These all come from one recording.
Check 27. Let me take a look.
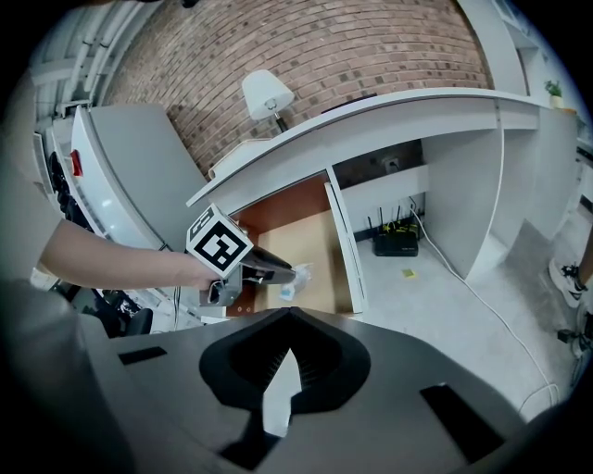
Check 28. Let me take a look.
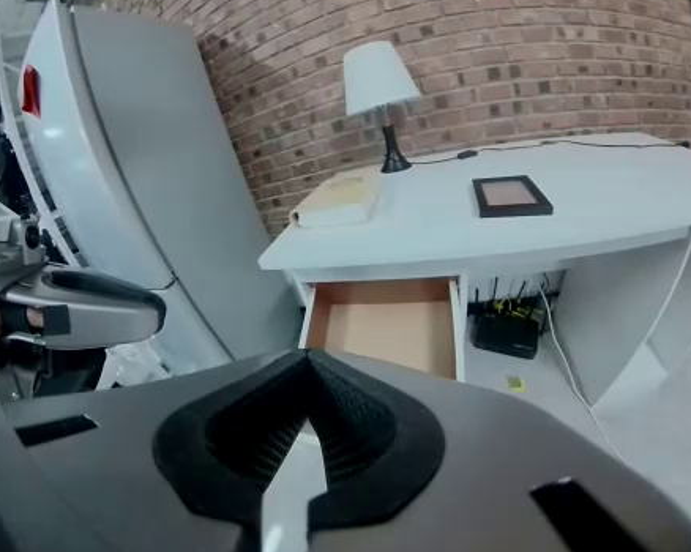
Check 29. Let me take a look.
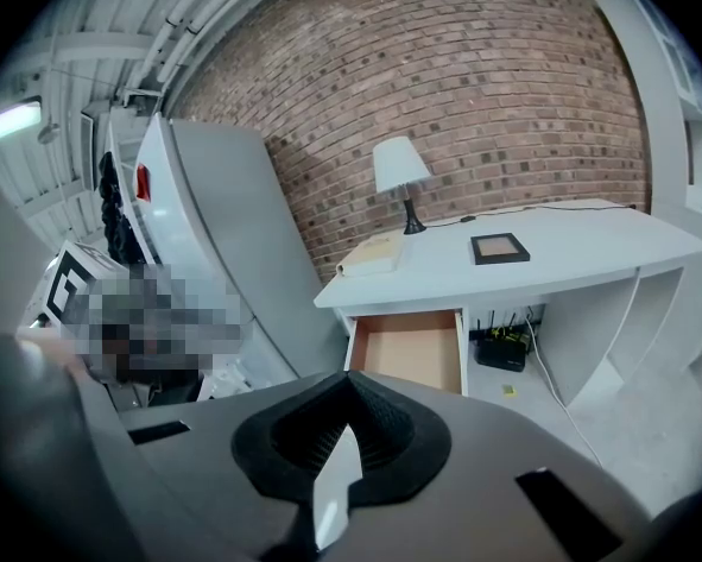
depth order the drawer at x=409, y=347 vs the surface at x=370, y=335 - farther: The surface at x=370, y=335.
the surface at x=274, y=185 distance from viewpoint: 0.834 m.
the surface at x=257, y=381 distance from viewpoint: 0.956 m.
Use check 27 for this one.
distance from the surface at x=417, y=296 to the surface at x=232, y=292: 0.792 m.
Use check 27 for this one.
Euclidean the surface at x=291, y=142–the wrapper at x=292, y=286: 0.283 m.
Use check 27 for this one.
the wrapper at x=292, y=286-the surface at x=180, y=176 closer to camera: The wrapper at x=292, y=286.
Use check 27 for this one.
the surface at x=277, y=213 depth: 0.397 m.
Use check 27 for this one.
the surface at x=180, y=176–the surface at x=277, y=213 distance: 0.690 m.
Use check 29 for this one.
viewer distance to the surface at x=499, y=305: 0.765 m.
